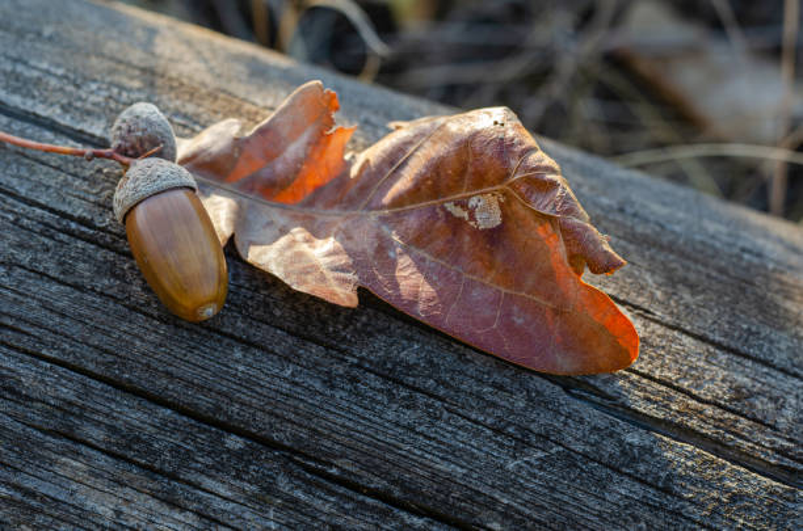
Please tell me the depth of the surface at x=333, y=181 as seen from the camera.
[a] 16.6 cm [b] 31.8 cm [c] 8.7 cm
a
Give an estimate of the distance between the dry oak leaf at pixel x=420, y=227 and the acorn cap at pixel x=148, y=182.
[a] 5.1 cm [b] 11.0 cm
a
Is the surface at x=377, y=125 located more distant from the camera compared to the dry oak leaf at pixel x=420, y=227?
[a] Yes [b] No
a
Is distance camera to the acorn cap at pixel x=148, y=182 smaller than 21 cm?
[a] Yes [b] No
a
